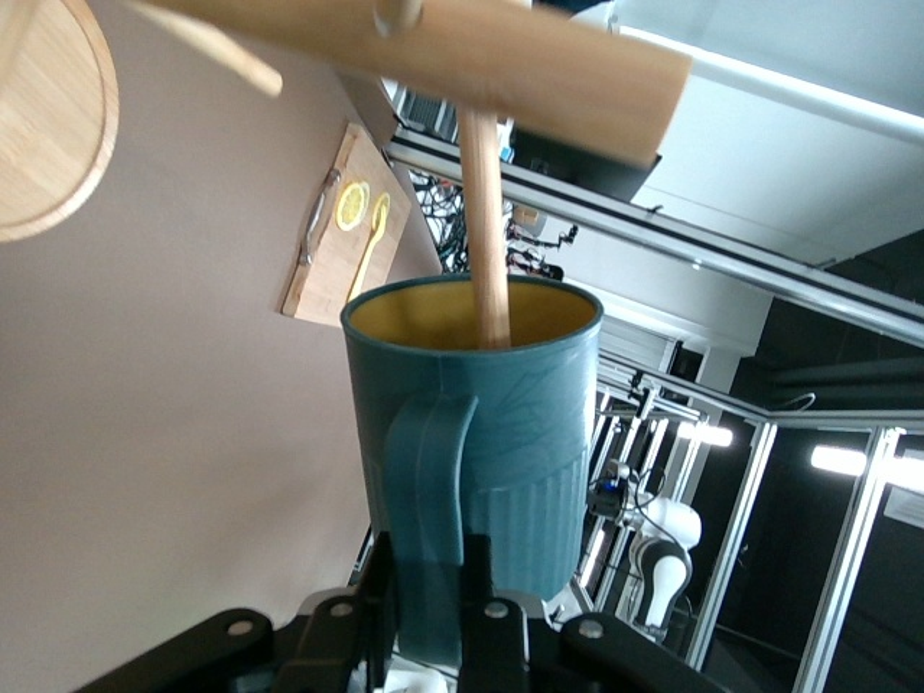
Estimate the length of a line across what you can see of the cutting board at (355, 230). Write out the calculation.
Real size: about 23.3 cm
Endpoints: (323, 322), (382, 157)
Size in the image = sqrt((382 - 323)^2 + (322 - 157)^2) = 175 px
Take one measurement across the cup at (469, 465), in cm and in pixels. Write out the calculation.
Real size: about 6.6 cm
Endpoints: (366, 481), (587, 449)
Size in the image = sqrt((587 - 366)^2 + (481 - 449)^2) = 223 px
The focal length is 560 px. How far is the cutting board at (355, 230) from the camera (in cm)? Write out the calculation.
Depth = focal length * real size / size in the image = 560 * 23.3 / 175 = 74.6 cm
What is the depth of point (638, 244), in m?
0.744
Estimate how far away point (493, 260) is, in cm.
14.6
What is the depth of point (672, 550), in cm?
112.5
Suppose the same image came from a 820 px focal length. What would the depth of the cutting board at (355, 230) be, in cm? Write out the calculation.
Depth = focal length * real size / size in the image = 820 * 23.3 / 175 = 109.2 cm
